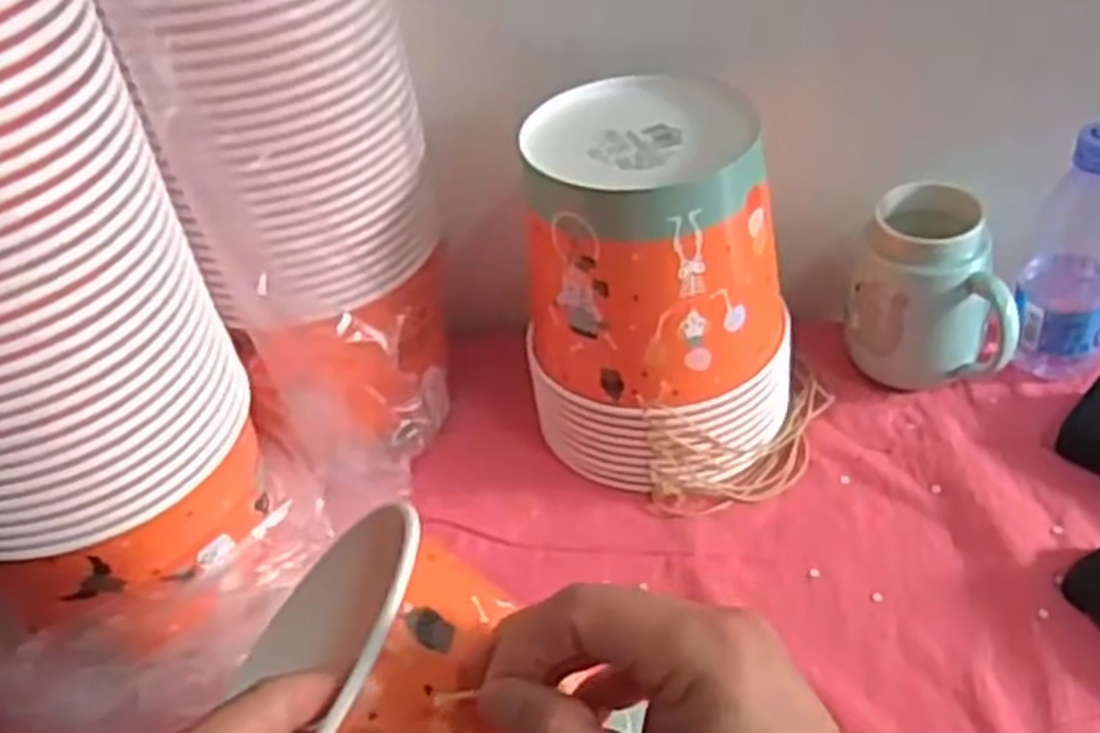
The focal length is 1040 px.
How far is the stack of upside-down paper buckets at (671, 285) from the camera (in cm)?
61.7
